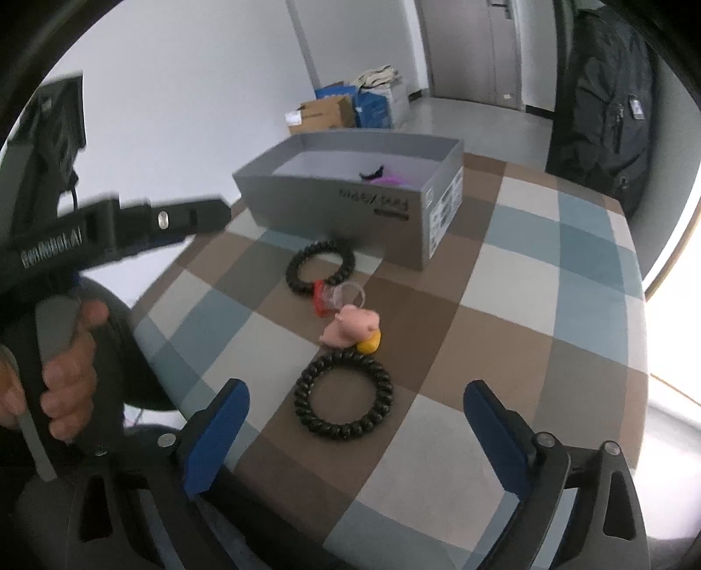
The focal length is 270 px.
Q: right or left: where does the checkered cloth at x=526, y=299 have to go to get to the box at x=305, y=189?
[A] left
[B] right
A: A
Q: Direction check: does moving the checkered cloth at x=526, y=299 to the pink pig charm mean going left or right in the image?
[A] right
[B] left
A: B
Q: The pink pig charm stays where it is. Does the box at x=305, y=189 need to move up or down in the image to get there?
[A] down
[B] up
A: A
